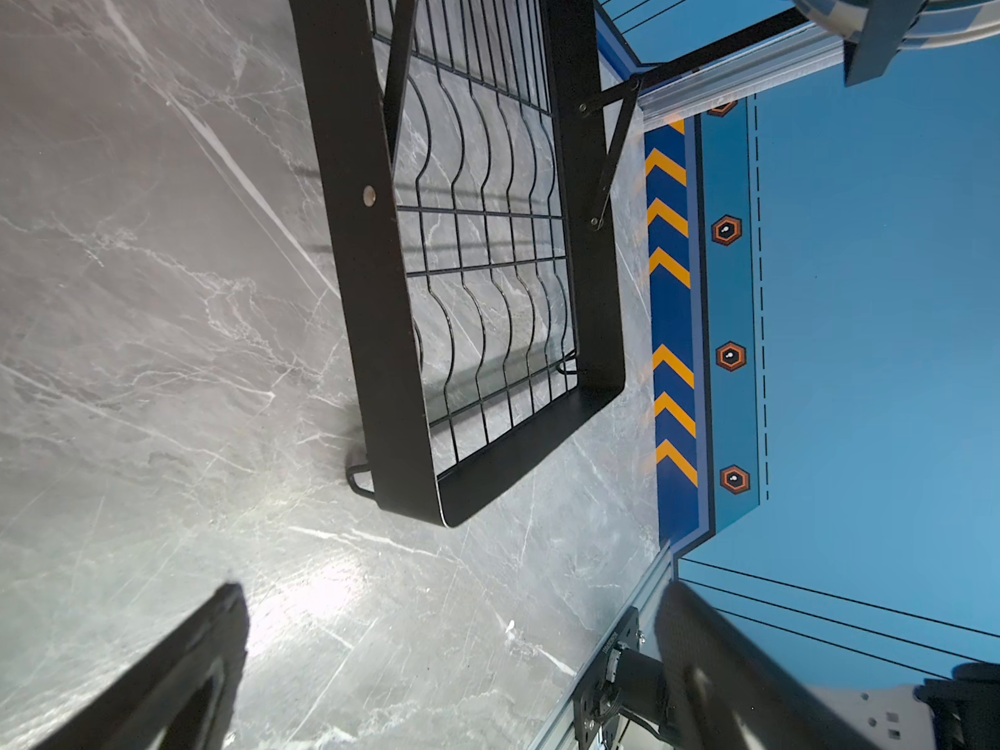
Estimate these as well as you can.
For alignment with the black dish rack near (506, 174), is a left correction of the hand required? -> no
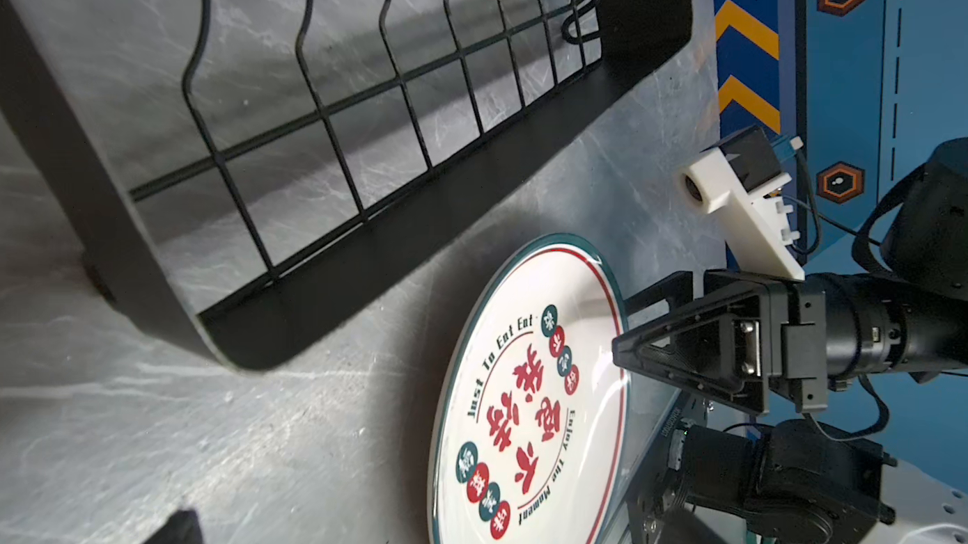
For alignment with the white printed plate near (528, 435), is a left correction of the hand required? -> no
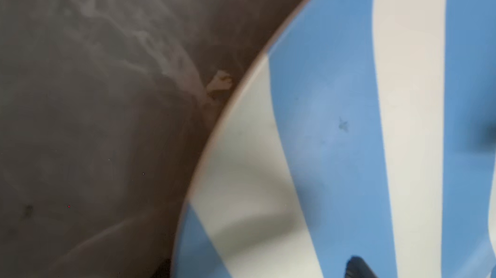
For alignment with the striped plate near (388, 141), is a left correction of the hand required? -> no
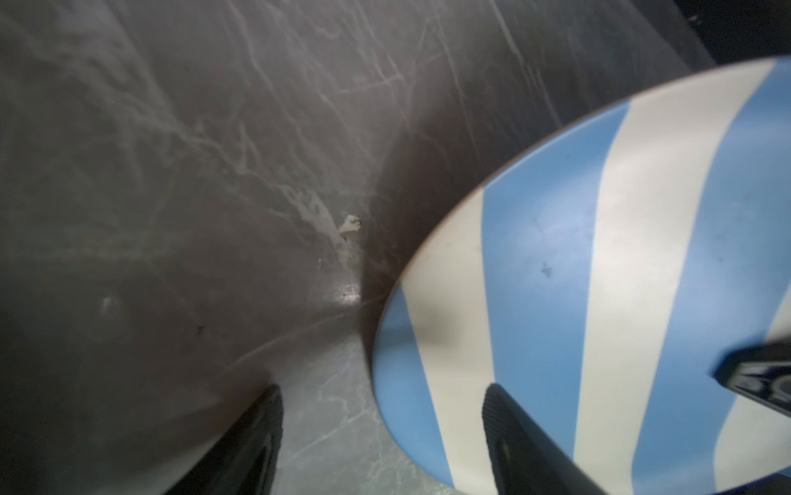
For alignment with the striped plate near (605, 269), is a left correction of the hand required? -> no
